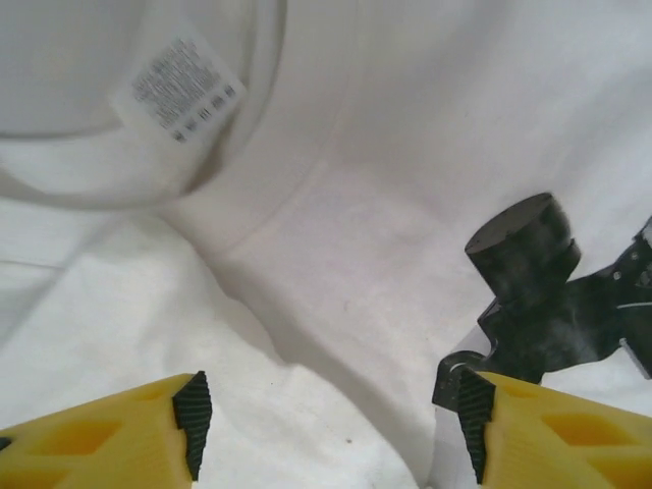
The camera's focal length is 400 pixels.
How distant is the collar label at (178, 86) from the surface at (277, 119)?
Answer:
0.034 meters
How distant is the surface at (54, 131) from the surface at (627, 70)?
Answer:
0.198 meters
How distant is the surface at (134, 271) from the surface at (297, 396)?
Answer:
0.076 meters
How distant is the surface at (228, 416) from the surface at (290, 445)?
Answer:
0.028 meters
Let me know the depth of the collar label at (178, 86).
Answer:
0.130 meters
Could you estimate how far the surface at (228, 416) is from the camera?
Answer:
0.154 meters
